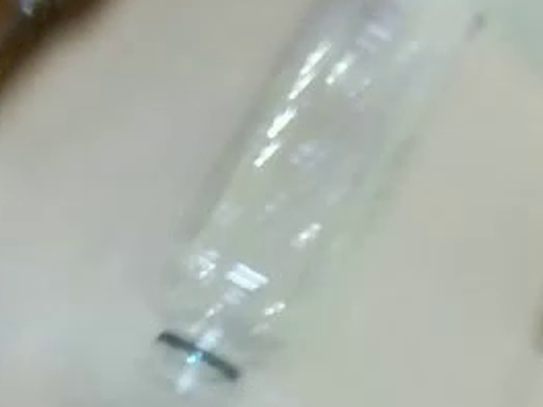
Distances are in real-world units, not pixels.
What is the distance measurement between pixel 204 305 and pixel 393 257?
0.340 feet

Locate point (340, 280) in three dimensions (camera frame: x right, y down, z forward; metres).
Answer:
(0.035, 0.039, 0.381)

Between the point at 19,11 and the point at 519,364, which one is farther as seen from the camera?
the point at 519,364

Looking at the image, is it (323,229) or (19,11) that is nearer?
(19,11)

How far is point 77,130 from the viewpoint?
1.216 ft

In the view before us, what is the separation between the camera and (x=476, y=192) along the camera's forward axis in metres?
0.410

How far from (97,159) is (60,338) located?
9.1cm

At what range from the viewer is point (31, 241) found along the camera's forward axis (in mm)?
352

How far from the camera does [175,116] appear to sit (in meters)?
0.383

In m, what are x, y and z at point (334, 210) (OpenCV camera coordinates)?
(0.033, 0.003, 0.388)

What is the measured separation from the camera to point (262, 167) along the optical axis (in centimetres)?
38.5

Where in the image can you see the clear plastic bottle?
(313, 151)

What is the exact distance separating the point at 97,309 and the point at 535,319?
0.238 meters

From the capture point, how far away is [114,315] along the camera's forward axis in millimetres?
352

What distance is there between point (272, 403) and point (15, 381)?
0.413 ft

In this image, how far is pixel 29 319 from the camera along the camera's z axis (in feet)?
1.125

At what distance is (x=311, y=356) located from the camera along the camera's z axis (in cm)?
36.8
